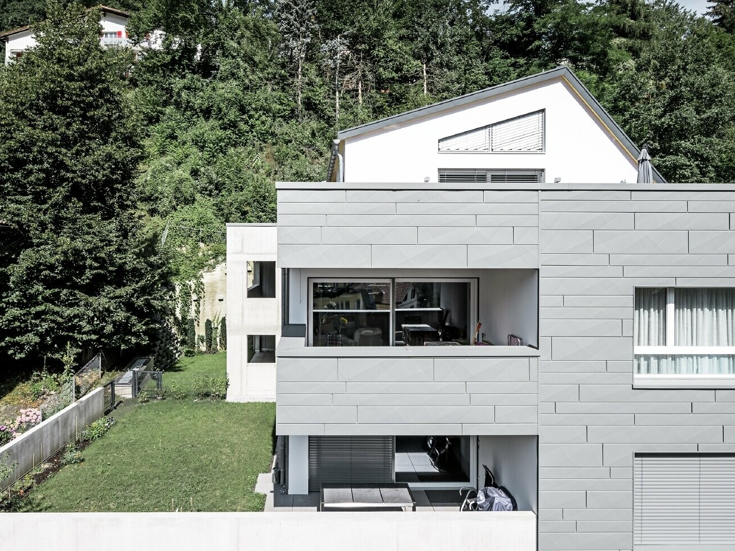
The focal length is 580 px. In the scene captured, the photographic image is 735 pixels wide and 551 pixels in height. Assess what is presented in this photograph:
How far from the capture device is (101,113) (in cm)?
1941

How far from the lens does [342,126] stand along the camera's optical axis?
32824 mm

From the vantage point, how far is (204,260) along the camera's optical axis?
23.6 m

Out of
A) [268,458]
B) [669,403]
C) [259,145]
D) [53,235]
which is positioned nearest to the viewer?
[669,403]

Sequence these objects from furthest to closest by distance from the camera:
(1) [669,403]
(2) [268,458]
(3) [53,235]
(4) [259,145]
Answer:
(4) [259,145]
(3) [53,235]
(2) [268,458]
(1) [669,403]

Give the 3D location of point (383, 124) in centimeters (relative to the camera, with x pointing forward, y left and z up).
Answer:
(1126, -32, 295)

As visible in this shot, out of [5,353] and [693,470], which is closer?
[693,470]

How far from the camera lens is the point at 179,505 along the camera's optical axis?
9900 millimetres

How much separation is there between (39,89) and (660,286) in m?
19.1

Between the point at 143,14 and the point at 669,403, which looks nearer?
the point at 669,403

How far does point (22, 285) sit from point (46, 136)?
15.7 feet

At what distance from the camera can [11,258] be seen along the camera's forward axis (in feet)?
60.7

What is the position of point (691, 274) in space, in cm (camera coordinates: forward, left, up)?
(763, -435, 1)

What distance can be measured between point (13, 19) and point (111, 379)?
4689 cm

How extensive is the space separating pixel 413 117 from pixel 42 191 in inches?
535

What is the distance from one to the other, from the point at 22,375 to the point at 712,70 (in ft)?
107

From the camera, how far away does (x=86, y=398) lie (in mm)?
15114

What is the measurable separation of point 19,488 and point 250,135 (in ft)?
78.8

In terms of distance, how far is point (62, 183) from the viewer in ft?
62.3

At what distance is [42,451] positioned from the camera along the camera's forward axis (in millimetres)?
12394

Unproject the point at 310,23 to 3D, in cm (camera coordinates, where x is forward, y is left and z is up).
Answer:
(3680, 358, 1593)

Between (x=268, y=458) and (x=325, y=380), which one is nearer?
(x=325, y=380)

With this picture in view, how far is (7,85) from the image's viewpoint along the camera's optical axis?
751 inches
